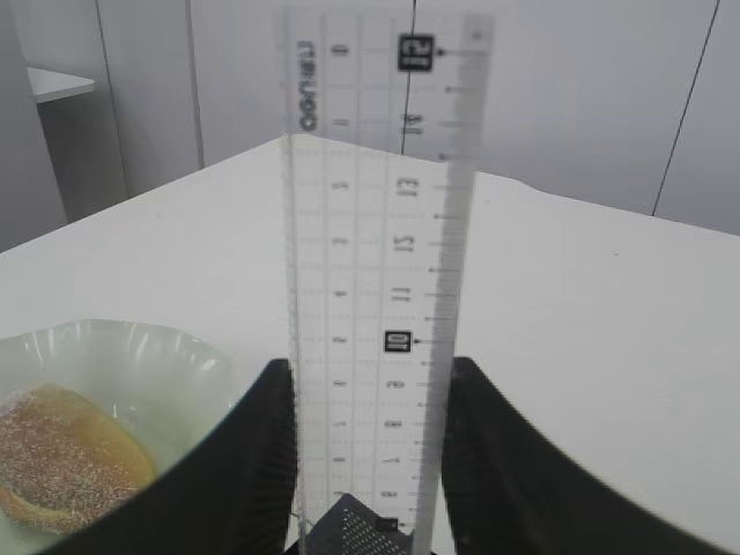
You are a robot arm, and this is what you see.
Prompt: How far is the spot at (64, 93) located from the ruler near (376, 266)?
Response: ~147.2 cm

Prompt: Find which of the spot at (101, 127) and the ruler near (376, 266) lies farther from the camera.
Response: the spot at (101, 127)

Prompt: Report the depth value at the spot at (64, 93).
Response: ~132.7 cm

Prompt: ok so the spot at (687, 157) and the spot at (287, 396), which one is further away from the camera in this shot
Response: the spot at (687, 157)

Prompt: Estimate depth: the spot at (214, 371).
Response: ~40.0 cm

Prompt: What's the camera's distance to the spot at (150, 184)?
Response: ~145.8 cm

